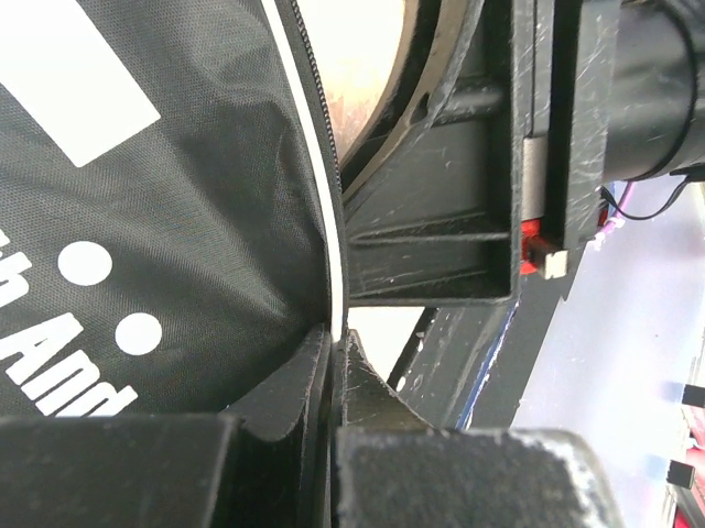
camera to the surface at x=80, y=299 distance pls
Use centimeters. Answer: 11.5 cm
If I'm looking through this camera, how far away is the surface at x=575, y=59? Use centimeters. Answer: 10.5 cm
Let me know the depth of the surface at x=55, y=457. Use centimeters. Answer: 3.2 cm
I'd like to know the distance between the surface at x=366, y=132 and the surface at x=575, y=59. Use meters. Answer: 0.071 m
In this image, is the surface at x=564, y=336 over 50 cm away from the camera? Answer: no
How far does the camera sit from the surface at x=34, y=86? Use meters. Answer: 0.106 m
